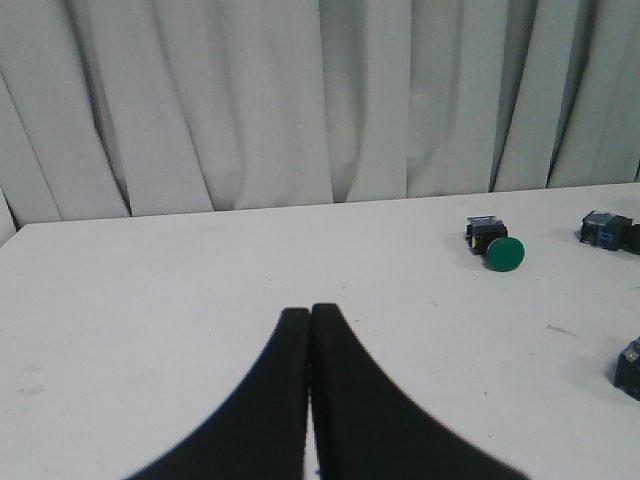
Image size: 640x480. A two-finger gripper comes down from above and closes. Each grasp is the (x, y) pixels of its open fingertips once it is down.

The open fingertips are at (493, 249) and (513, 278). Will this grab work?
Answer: Yes

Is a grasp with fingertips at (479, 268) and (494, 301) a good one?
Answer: No

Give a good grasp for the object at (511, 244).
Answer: [[469, 267], [536, 258]]

